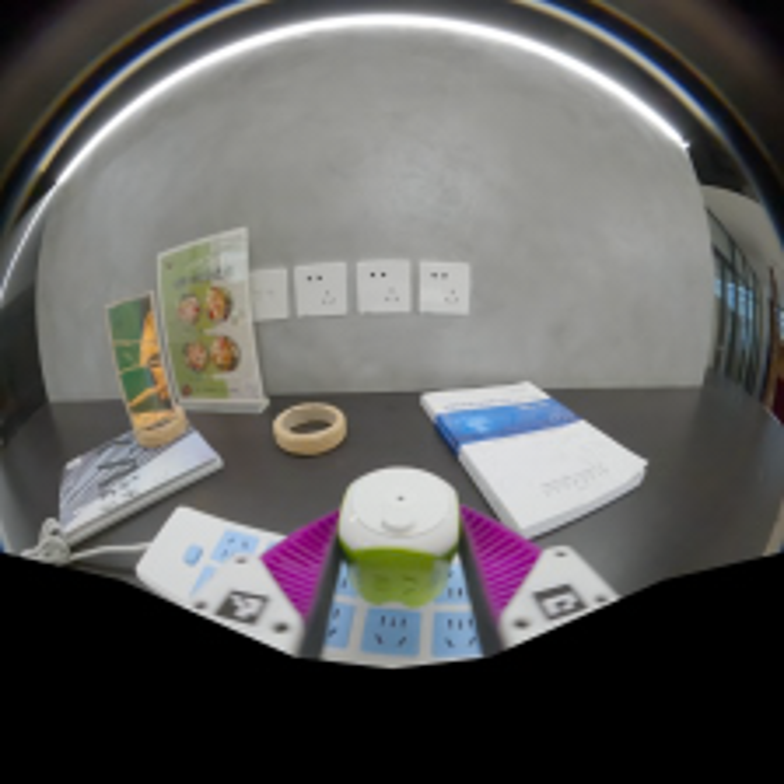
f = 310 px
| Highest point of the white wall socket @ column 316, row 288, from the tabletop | 8.9 inches |
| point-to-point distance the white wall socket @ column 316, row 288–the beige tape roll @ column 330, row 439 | 10.1 inches |
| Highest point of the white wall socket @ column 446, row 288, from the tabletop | 8.8 inches |
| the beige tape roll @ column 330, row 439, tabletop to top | 1.1 inches |
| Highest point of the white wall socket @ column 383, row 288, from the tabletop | 8.9 inches |
